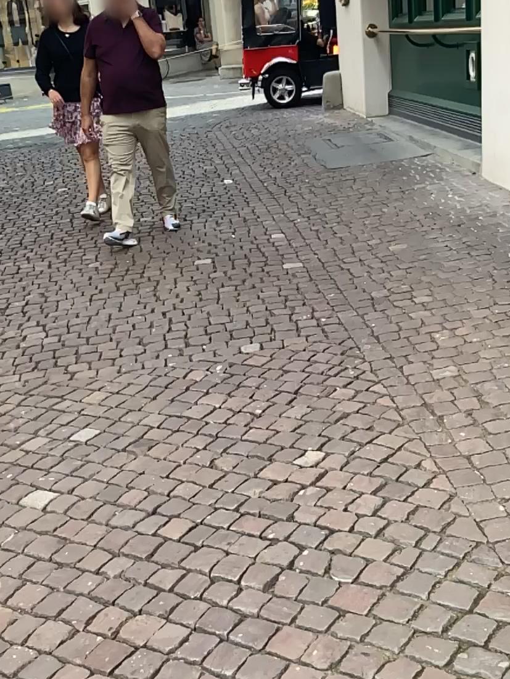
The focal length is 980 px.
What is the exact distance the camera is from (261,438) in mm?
3493

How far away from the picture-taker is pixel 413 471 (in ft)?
10.2

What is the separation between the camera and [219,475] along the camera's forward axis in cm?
326

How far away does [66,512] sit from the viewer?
317 cm

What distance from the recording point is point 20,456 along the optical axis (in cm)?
366

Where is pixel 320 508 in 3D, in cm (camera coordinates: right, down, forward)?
(20, 51, 295)

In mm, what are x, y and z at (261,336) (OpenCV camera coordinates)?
(28, -12, 4562)

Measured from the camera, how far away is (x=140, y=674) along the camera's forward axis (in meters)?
2.32

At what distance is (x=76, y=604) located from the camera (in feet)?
8.71

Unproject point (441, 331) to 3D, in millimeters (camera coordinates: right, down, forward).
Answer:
(811, -31, 4297)

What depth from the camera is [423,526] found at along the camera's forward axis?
9.10ft

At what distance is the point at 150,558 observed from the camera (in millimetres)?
2826
